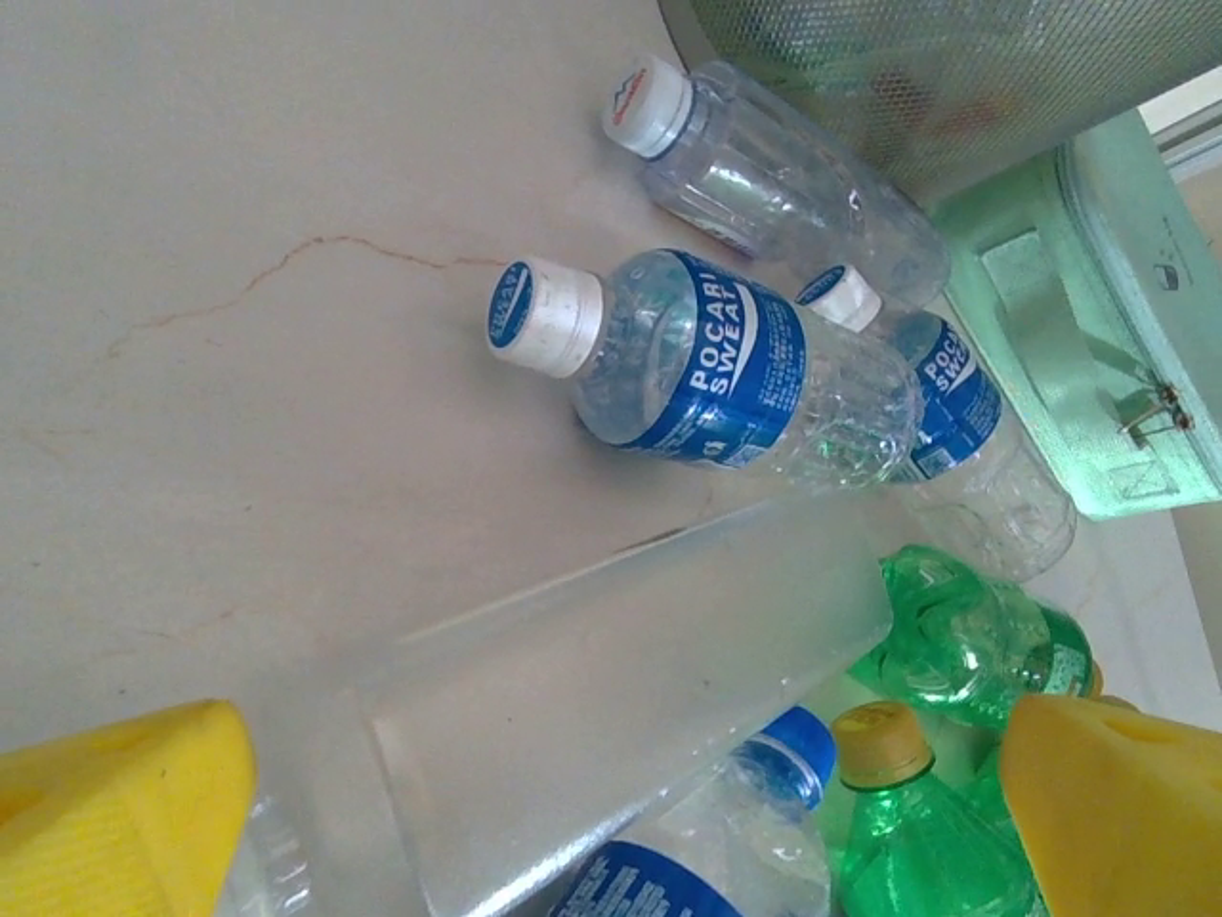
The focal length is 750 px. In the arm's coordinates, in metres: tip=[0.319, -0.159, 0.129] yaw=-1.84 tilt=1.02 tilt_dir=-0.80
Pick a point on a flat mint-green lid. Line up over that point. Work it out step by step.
Flat mint-green lid: pixel (1087, 323)
Where the gripper would land: (418, 744)
Gap right in the image: about 0.366 m
Gap up in the image: about 0.219 m
Image right, in the arm's axes = (cos(yaw), sin(yaw)) = (cos(-1.84), sin(-1.84)) = (-0.266, -0.964)
Image up, in the arm's axes = (-sin(yaw), cos(yaw)) = (0.964, -0.266)
Move = gap right * image right + gap up * image up = 0.366 * (-0.266, -0.964) + 0.219 * (0.964, -0.266) = (0.114, -0.411) m
New position = tip + move = (0.319, -0.159) + (0.114, -0.411) = (0.433, -0.570) m
Distance to move = sqrt(0.114^2 + (-0.411)^2) = 0.427 m
Lined up already (within 0.02 m)? 0.427 >= 0.02, so no
